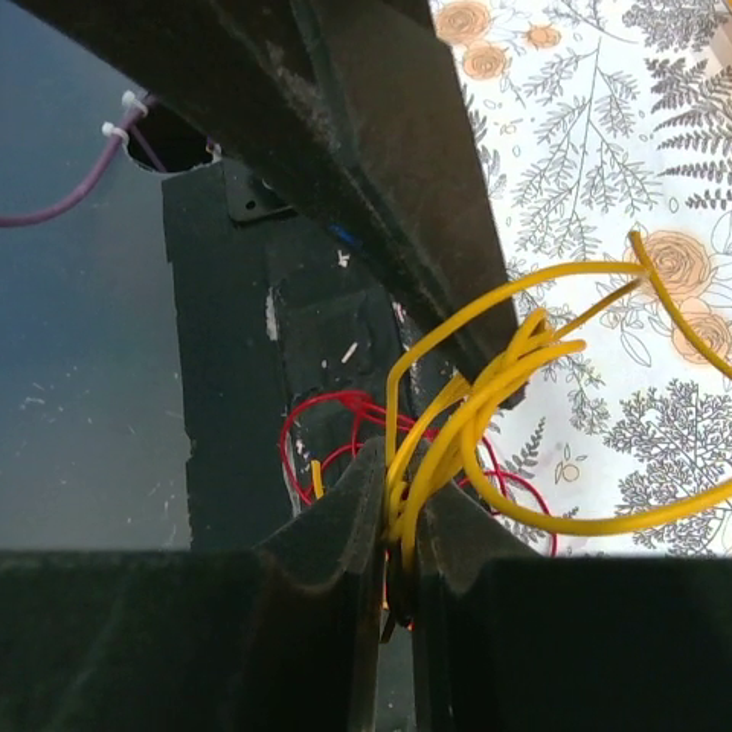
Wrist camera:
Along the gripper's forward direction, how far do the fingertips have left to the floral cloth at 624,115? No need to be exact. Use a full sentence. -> In the pointing direction, the distance still to close between the jaws and the floral cloth at 624,115 is 10 inches.
